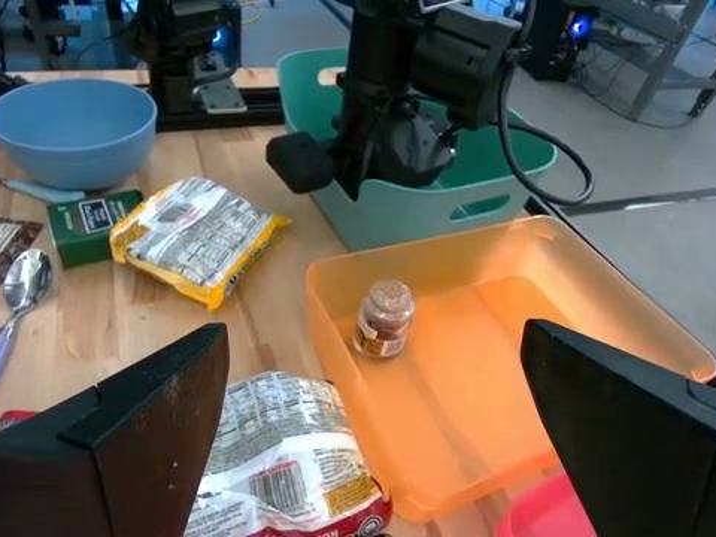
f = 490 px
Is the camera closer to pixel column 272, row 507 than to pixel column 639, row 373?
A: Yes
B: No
B: No
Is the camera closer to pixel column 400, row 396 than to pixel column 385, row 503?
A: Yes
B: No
B: No
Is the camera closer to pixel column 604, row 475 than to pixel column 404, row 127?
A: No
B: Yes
B: Yes
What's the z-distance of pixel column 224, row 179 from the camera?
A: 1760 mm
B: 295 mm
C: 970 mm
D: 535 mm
D: 535 mm
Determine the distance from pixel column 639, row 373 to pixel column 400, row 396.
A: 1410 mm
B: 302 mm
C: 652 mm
B: 302 mm
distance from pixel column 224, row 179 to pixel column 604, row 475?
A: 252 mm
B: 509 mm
B: 509 mm
